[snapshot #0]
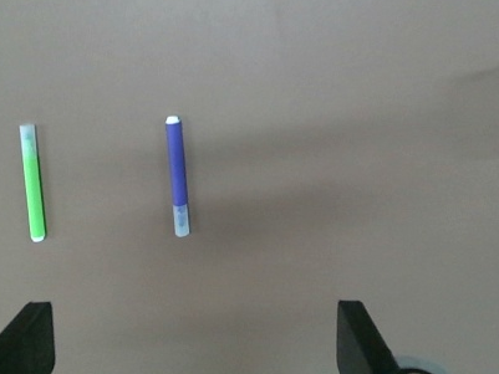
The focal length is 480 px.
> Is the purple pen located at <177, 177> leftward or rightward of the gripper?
Left
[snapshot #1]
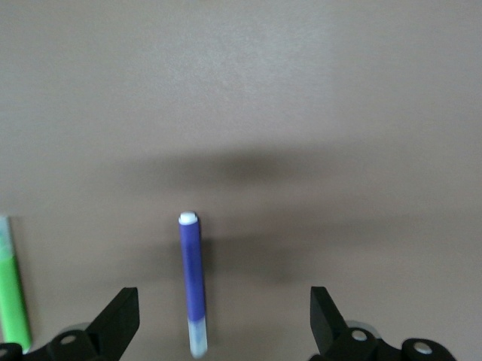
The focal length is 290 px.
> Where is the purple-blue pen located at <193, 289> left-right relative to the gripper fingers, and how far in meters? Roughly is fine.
Left 0.03 m
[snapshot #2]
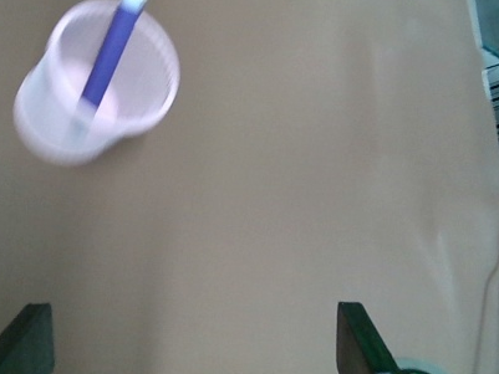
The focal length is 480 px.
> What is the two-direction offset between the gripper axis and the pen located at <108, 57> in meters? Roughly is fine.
Left 0.06 m; up 0.10 m
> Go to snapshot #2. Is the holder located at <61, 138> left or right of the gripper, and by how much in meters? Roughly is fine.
Left 0.11 m
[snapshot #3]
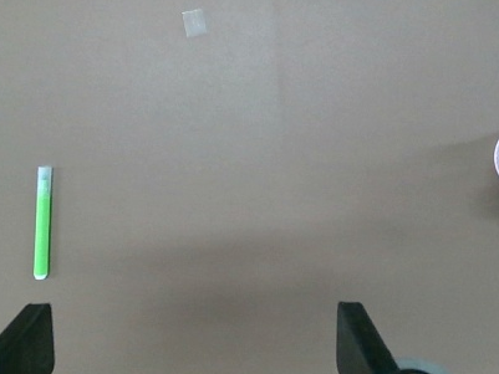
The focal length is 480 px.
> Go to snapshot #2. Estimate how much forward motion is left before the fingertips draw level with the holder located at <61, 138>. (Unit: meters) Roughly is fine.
0.19 m
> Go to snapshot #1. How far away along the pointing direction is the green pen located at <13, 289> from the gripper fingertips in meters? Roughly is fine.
0.08 m
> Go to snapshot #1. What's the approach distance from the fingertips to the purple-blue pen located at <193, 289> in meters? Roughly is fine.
0.08 m
